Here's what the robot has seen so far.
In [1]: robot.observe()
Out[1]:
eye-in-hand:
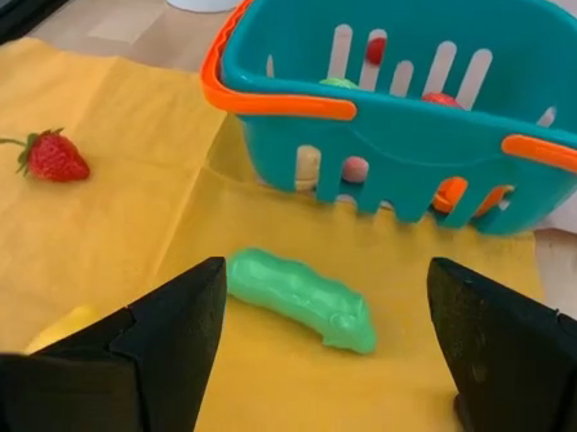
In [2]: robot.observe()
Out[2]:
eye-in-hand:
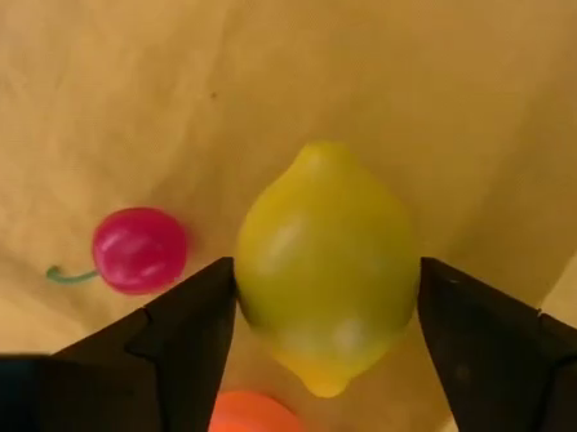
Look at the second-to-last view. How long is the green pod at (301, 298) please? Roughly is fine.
Estimated 8 cm.
